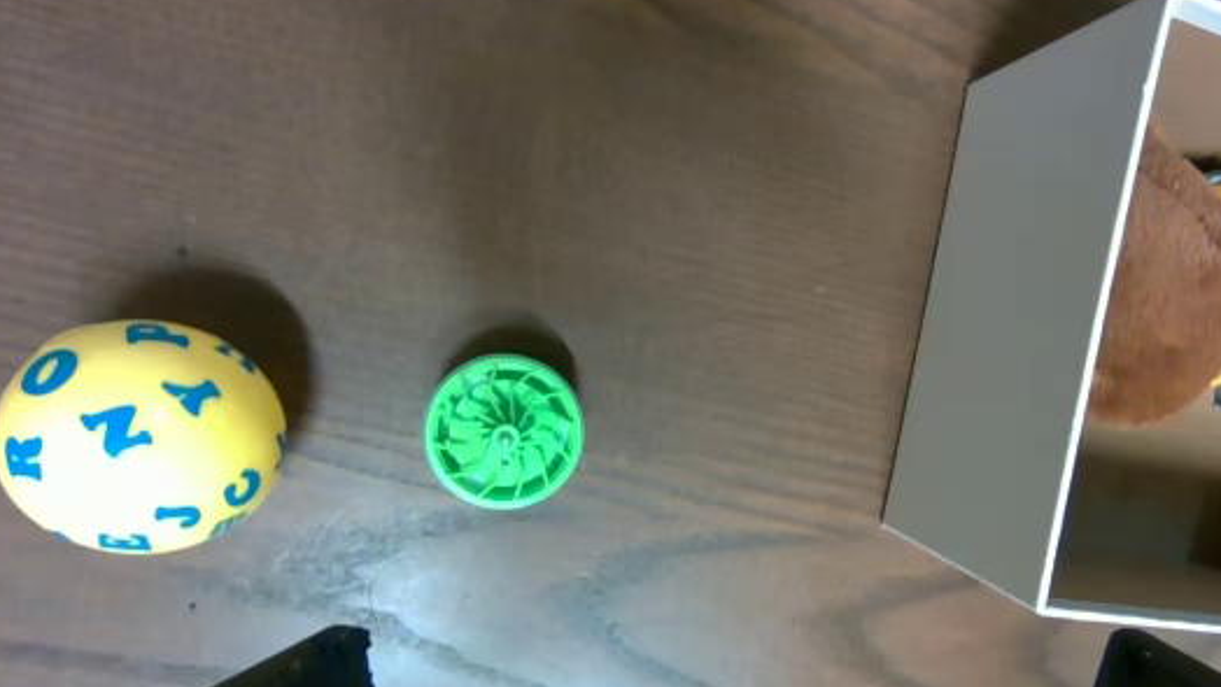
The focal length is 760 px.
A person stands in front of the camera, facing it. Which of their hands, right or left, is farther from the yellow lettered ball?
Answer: left
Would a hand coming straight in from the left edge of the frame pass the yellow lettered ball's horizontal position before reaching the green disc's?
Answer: yes
